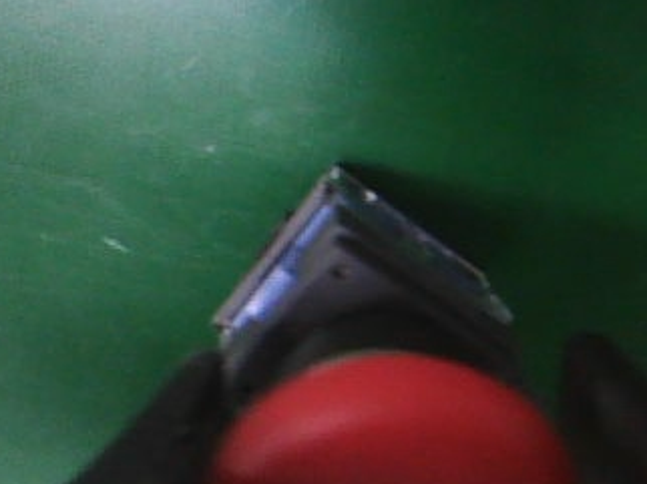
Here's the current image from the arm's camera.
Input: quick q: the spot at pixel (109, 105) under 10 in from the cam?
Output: Yep.
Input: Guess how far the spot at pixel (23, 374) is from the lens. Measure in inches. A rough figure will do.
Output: 7 in.
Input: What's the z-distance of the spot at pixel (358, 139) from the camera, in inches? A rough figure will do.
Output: 6 in.
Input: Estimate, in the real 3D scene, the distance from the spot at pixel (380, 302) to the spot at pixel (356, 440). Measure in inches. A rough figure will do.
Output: 1 in.
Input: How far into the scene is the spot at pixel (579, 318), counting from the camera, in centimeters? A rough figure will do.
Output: 17 cm.
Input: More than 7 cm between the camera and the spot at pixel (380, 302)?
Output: Yep.
